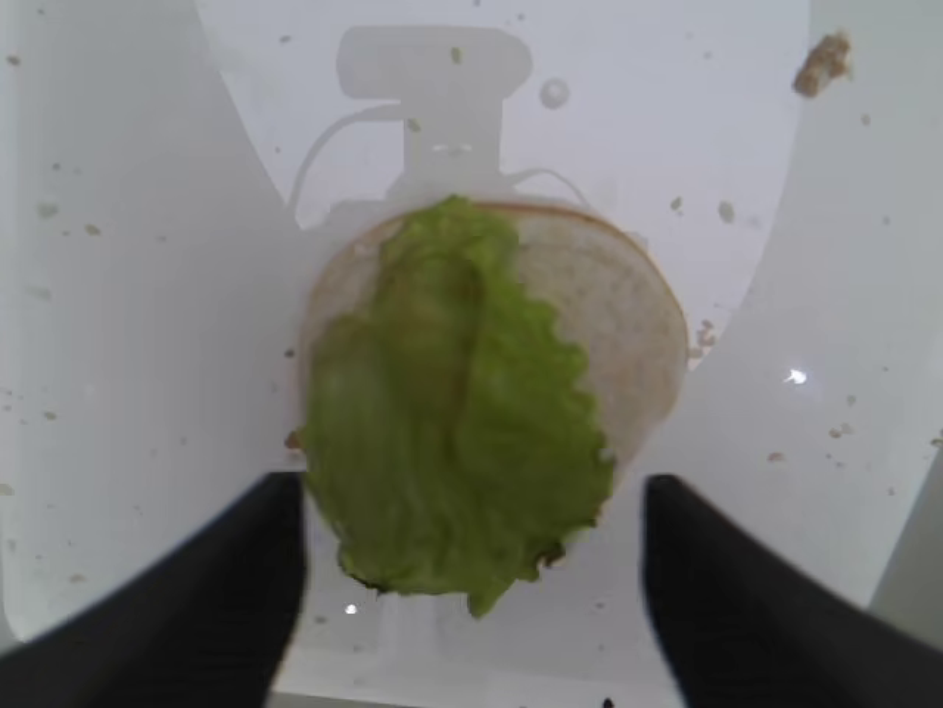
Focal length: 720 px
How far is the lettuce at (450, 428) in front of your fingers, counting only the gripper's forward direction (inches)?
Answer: 0.5 in
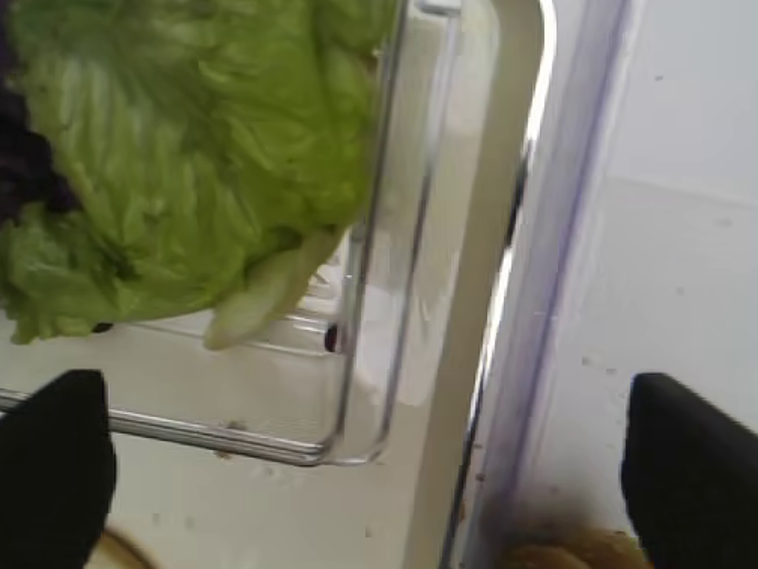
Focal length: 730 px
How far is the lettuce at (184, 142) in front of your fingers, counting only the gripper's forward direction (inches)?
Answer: 3.6 in
